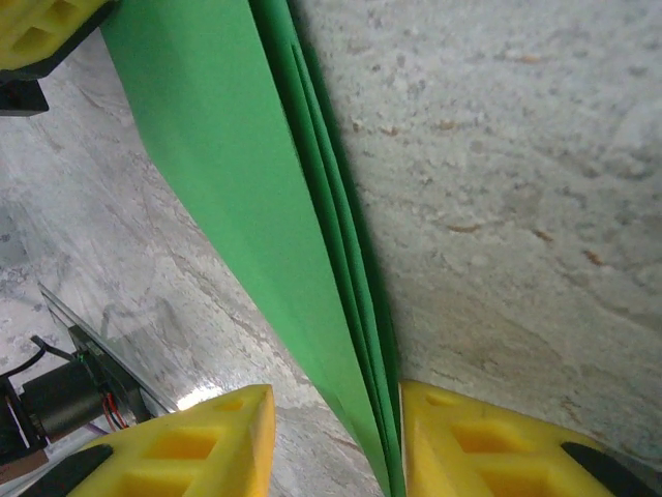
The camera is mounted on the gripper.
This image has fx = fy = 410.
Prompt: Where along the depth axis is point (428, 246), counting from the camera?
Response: 0.074m.

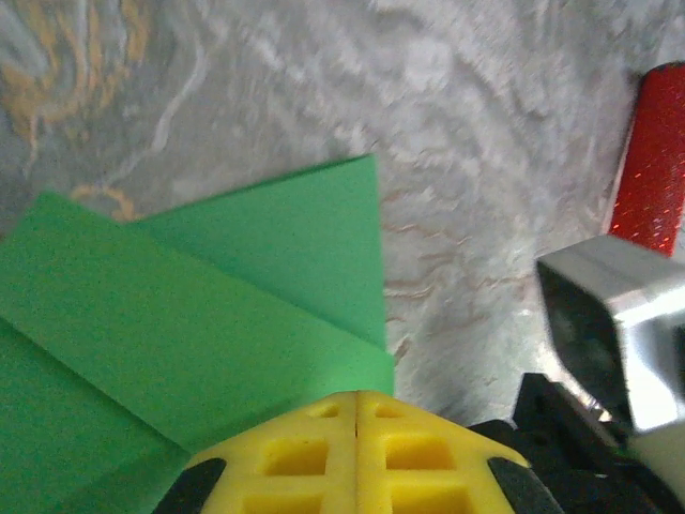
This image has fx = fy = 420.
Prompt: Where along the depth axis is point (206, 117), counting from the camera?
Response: 0.076m.

